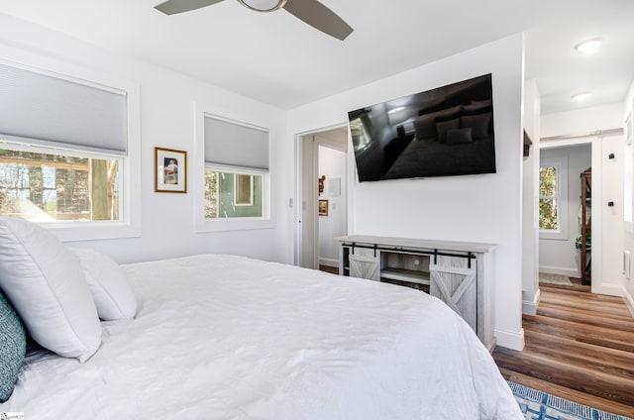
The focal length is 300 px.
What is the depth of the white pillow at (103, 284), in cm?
113.1
